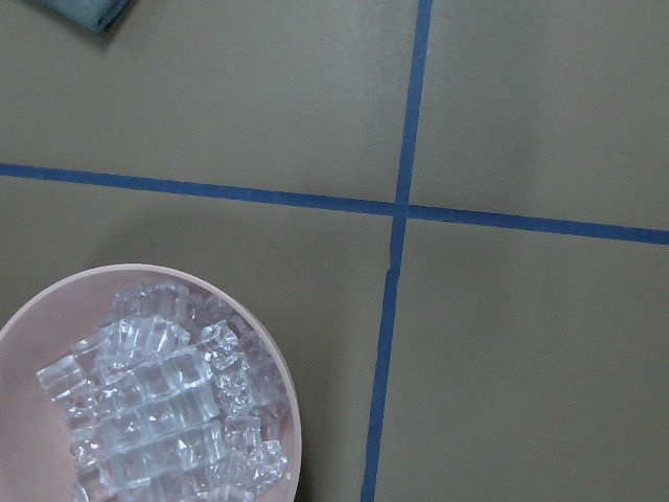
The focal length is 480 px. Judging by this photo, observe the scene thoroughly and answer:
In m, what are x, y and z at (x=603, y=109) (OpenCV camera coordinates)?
(0.196, -0.102, 0.352)

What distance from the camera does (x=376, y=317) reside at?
0.362 m

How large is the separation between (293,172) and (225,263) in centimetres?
8.8

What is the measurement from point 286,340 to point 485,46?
0.877 ft

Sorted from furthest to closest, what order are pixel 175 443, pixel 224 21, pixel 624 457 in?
pixel 224 21, pixel 624 457, pixel 175 443

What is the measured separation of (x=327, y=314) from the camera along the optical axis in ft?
1.199

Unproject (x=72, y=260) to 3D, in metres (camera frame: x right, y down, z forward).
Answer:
(-0.211, 0.009, 0.387)

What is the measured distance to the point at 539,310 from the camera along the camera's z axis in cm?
35.1

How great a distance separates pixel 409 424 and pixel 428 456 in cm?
2.7

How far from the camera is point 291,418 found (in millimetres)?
305

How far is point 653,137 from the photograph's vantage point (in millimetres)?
348

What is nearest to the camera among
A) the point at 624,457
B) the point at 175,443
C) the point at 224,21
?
the point at 175,443

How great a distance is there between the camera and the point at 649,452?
0.339 metres

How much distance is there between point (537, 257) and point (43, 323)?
1.107 feet

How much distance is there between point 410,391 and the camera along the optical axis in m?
0.357

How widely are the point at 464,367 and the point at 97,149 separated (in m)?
0.334

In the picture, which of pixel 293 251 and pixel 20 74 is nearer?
pixel 293 251

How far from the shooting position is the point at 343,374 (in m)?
0.362

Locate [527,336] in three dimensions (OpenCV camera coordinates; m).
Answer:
(0.139, 0.063, 0.351)

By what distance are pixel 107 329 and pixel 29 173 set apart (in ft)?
0.558

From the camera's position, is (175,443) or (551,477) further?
(551,477)

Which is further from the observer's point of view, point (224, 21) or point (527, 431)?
point (224, 21)

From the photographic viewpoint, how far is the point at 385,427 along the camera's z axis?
0.358 metres
